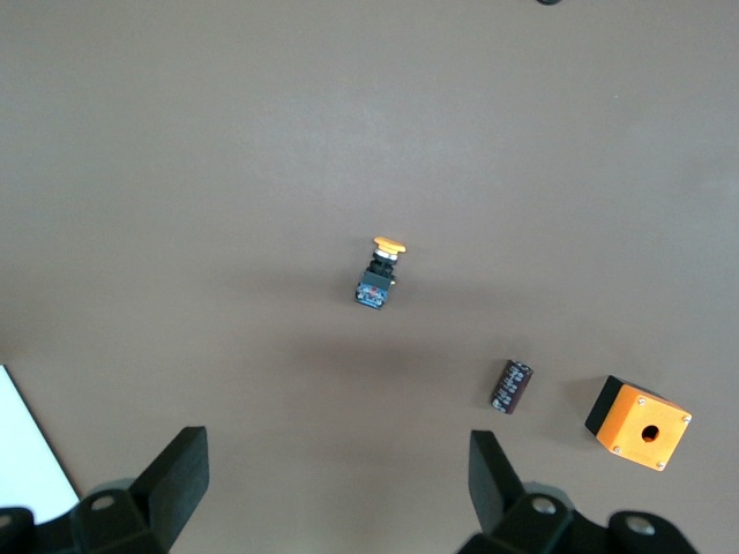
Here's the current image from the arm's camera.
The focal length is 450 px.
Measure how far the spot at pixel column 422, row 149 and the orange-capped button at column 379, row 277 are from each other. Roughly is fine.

Roughly 6 inches

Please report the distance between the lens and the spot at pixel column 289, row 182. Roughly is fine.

Roughly 21 inches

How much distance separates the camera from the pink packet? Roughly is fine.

Pink packet not visible

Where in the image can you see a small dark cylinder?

column 512, row 386

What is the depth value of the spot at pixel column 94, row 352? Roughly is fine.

Roughly 22 inches

